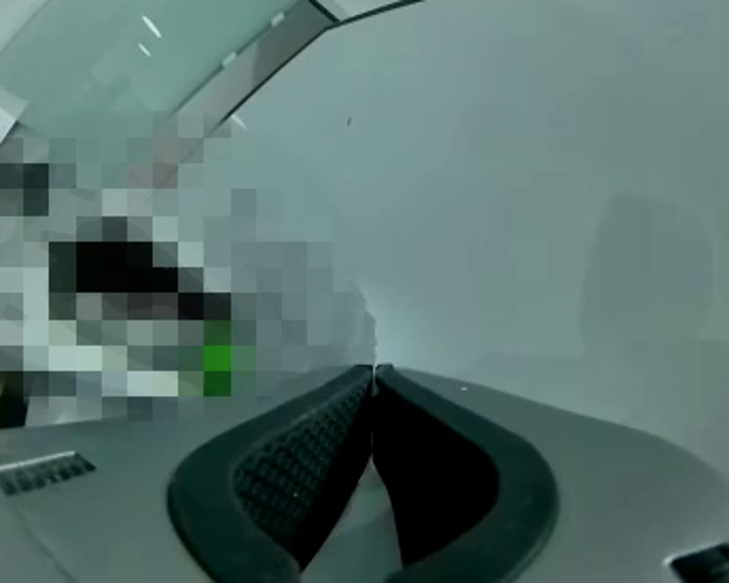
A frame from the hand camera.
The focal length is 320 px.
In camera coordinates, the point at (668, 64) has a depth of 9.2 centimeters.
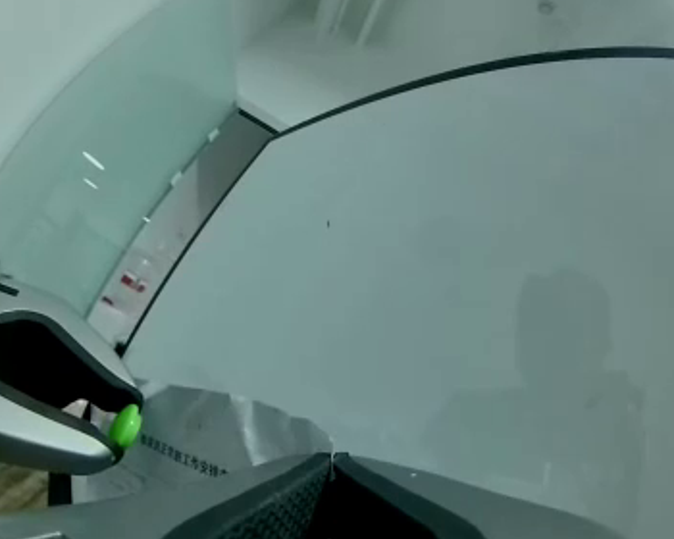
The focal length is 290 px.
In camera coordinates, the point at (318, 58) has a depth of 188.5 centimeters.
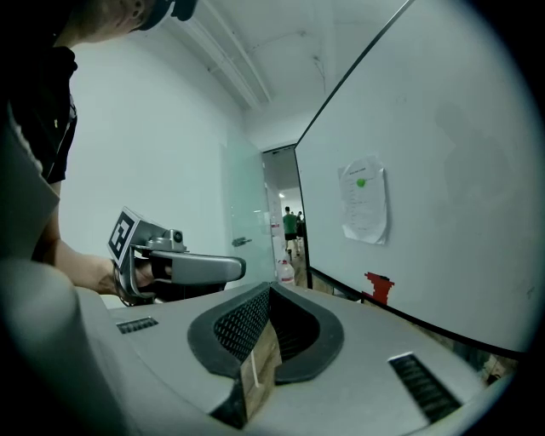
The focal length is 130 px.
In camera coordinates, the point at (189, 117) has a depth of 100.8 centimeters.
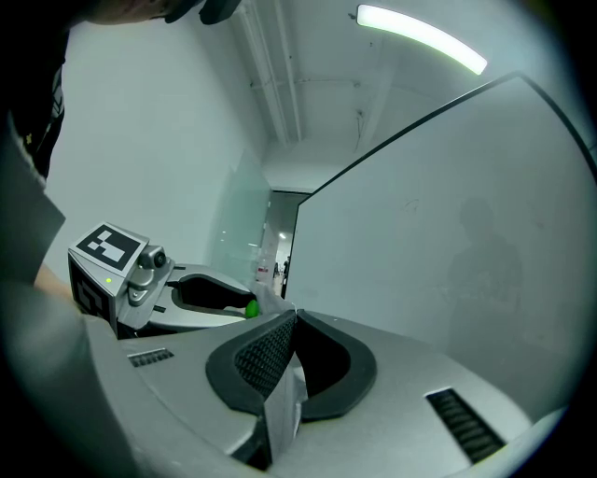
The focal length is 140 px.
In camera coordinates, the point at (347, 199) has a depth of 53.6 centimeters.
